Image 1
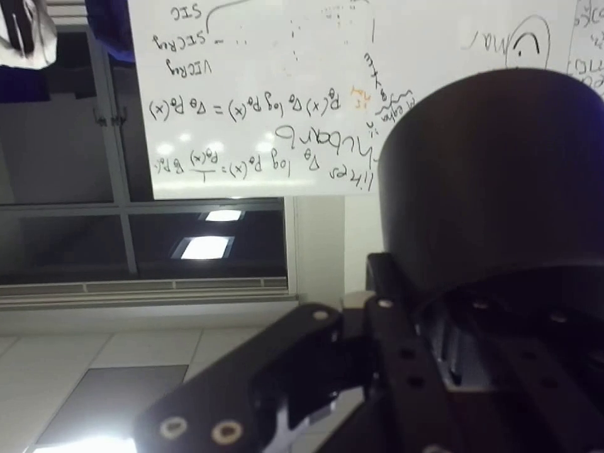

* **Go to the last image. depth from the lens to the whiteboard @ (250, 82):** 0.766 m
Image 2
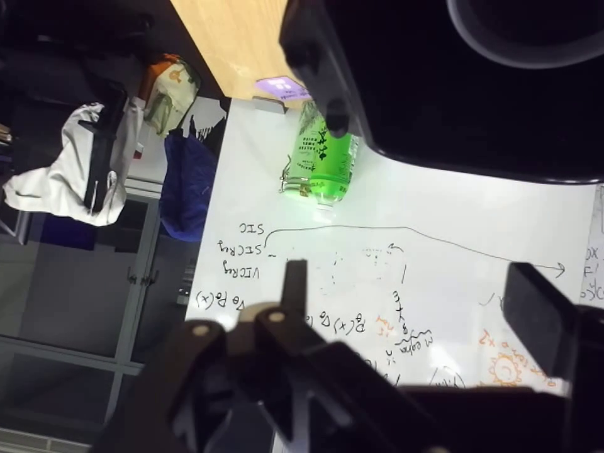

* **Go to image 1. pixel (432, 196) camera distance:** 0.147 m
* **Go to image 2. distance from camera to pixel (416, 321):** 0.828 m
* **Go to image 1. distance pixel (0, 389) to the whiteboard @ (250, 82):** 2.723 m
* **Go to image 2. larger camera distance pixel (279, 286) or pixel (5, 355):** Pixel (5, 355)
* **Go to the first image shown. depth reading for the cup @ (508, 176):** 0.134 m
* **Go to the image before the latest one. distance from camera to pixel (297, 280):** 2.924 m
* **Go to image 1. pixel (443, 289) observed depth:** 0.128 m
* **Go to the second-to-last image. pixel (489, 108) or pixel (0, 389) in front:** Pixel (489, 108)
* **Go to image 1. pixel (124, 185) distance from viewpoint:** 3.052 m
